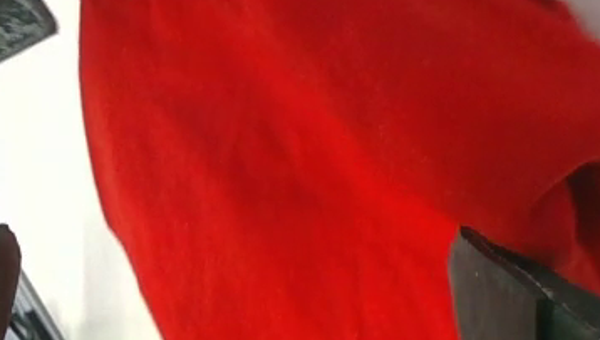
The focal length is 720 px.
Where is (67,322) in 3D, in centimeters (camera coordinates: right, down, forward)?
(-20.3, 13.3, 61.5)

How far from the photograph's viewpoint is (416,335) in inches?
7.70

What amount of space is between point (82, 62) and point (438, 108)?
0.722 feet

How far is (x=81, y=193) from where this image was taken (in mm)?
488

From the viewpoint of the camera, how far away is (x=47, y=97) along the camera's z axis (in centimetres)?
49.3

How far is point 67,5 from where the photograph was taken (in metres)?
0.408

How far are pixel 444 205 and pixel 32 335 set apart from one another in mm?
661

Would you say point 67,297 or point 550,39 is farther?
point 67,297

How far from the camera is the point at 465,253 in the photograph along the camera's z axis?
137 mm

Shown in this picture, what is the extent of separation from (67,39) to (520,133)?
1.163ft

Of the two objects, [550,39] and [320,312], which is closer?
[550,39]

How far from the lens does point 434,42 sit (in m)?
0.150

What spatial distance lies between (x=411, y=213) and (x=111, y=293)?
35.0 cm

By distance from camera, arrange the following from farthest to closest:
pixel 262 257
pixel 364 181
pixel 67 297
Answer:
pixel 67 297, pixel 262 257, pixel 364 181

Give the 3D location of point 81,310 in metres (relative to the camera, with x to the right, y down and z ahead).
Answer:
(-0.178, 0.114, 0.572)

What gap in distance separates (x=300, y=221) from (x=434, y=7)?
0.093 meters

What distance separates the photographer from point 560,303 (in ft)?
0.329

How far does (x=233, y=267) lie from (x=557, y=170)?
0.157 metres

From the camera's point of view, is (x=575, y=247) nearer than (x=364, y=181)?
Yes

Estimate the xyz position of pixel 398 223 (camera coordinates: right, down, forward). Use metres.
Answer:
(0.026, 0.014, 0.196)

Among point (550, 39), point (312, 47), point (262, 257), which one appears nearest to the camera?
point (550, 39)

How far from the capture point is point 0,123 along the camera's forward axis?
2.045 feet

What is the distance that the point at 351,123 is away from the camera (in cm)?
16.4
